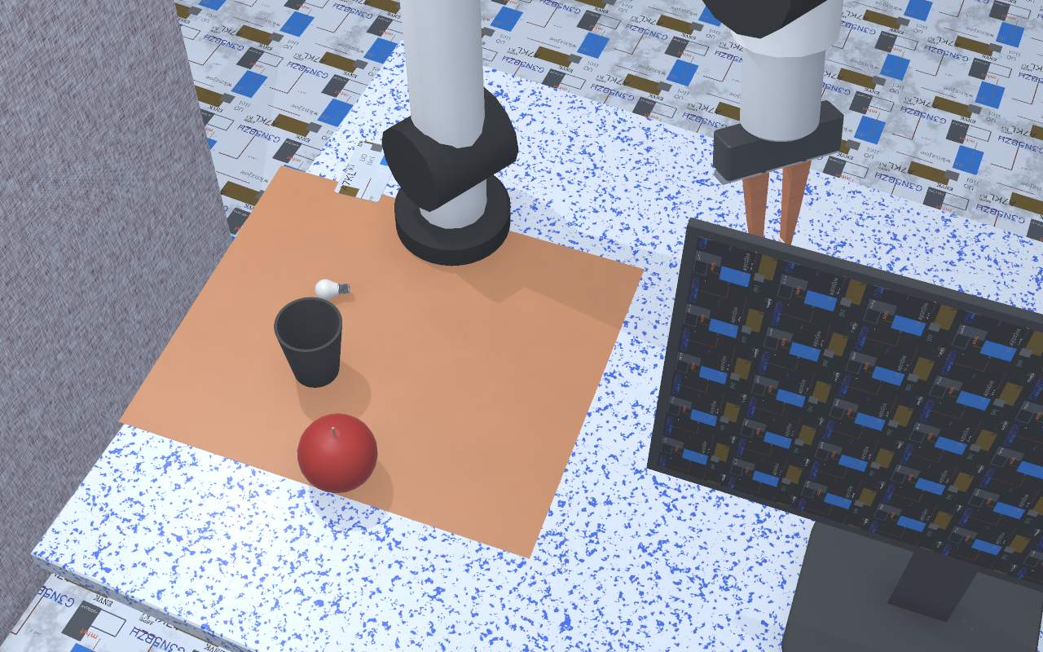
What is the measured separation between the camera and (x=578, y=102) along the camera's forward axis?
1.676 metres

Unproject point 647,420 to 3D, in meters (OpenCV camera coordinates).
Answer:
(0.128, 0.096, 1.408)

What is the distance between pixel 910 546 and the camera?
117.5cm

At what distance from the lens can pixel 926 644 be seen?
1.257m

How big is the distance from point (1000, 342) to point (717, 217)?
652 mm

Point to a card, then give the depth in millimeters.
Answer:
(365, 173), 1602 millimeters

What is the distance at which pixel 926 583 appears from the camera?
122.9 cm

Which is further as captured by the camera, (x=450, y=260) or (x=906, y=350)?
(x=450, y=260)

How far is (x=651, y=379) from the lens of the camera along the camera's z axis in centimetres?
143.7

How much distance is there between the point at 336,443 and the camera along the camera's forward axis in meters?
1.304

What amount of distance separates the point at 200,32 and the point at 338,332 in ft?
5.373

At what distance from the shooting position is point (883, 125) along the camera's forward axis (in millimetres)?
2685

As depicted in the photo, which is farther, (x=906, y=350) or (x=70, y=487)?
(x=70, y=487)

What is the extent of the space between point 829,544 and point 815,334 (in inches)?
15.02

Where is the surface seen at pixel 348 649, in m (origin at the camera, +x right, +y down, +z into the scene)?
(-0.157, 0.293, 1.257)

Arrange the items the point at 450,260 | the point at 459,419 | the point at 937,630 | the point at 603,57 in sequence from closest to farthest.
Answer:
1. the point at 937,630
2. the point at 459,419
3. the point at 450,260
4. the point at 603,57

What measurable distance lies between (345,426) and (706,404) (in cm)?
37.6

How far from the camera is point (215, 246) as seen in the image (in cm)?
224.4
